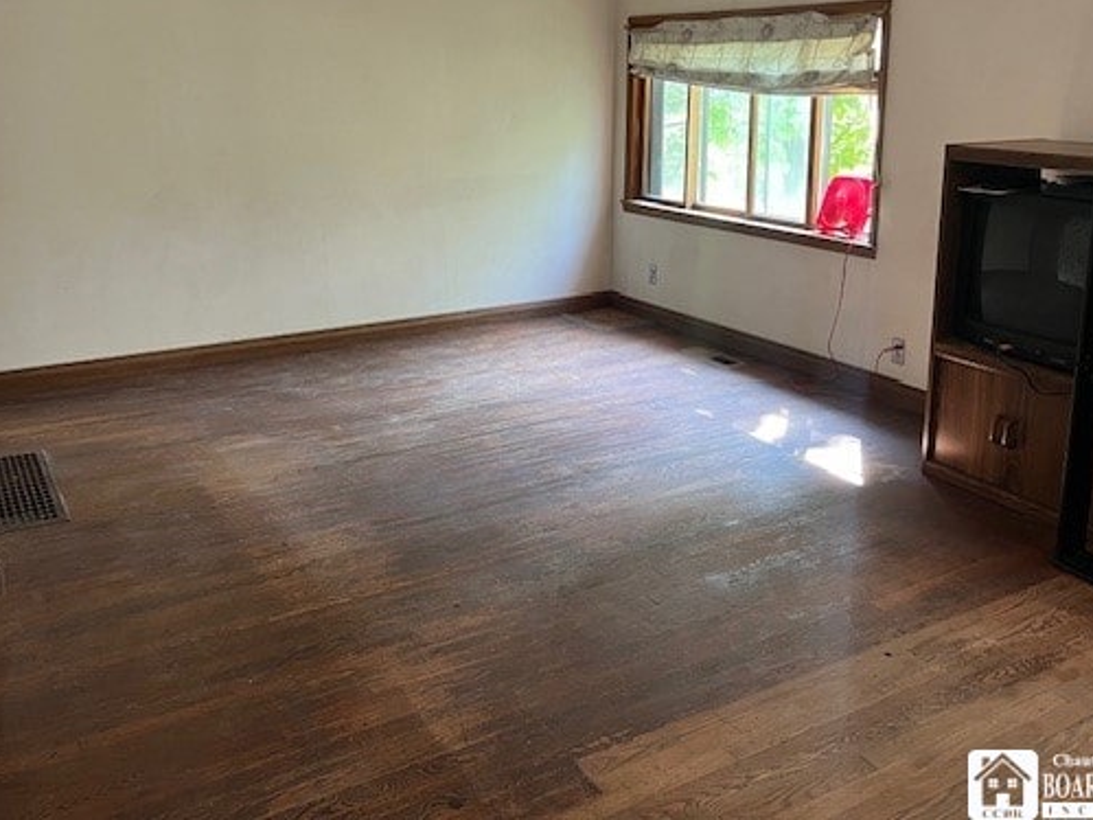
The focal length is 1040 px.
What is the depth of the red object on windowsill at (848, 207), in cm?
485.5
